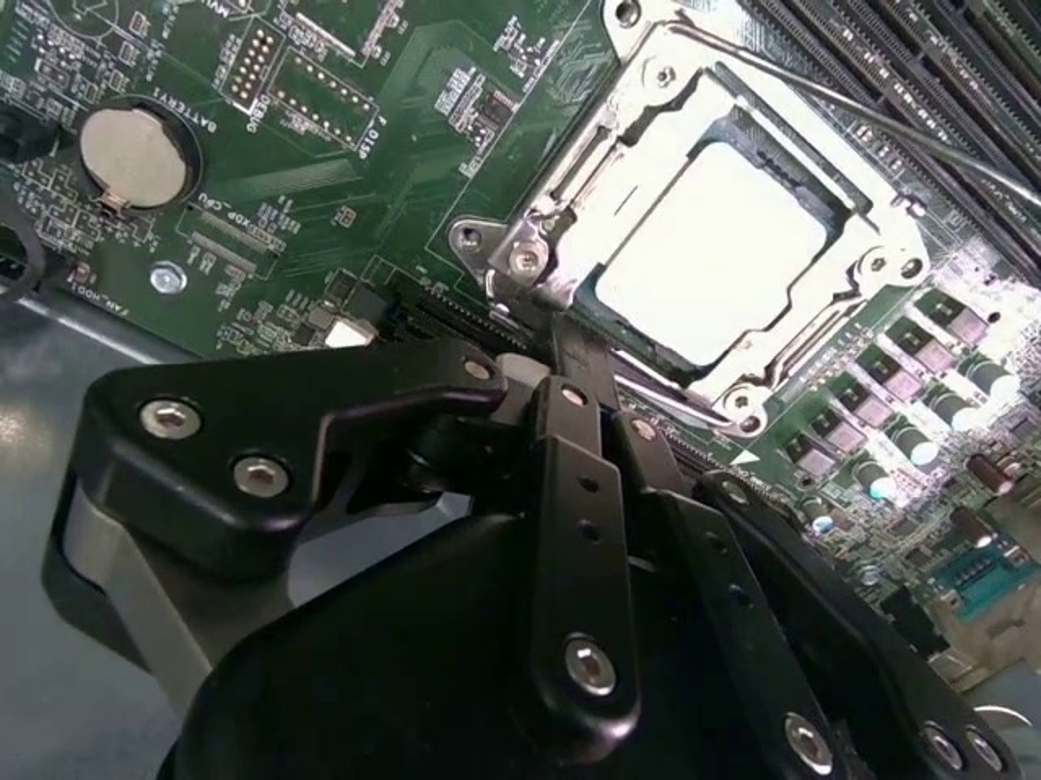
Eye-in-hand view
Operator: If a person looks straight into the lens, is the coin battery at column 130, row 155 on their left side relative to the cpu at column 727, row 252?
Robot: No.
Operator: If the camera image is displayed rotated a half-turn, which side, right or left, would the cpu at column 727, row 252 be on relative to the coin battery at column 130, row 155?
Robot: Left.
